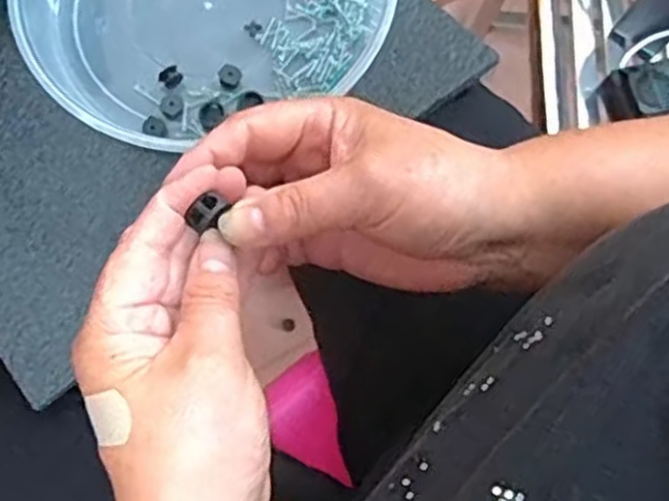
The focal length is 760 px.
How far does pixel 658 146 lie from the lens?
0.321 m

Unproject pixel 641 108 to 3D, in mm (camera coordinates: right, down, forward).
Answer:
(280, -132, 728)

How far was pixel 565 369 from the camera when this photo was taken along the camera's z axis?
204 mm

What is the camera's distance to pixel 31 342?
1.377 feet

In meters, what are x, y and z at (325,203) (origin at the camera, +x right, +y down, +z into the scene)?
(-0.004, -0.018, 0.282)

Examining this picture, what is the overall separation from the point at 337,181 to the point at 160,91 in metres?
0.221

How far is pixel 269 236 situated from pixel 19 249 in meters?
0.223

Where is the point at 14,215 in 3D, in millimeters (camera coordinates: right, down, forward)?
(-195, -21, 441)

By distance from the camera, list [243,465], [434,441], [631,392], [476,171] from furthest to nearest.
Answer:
[476,171] → [243,465] → [434,441] → [631,392]

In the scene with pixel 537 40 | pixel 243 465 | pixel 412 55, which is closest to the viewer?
pixel 243 465

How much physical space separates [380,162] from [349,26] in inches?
8.79

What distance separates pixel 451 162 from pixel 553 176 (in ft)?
0.140

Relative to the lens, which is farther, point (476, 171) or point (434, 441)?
point (476, 171)

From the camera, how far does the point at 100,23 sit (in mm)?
478

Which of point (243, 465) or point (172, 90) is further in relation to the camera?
point (172, 90)

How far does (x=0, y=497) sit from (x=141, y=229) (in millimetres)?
246

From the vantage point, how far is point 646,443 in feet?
0.621

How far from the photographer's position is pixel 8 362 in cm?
41.5

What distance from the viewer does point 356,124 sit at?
12.03 inches

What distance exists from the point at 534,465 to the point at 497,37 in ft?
3.100

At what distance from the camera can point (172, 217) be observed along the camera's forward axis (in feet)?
0.919

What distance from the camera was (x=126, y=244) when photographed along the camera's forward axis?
0.903 ft

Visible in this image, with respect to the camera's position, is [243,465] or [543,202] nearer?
[243,465]
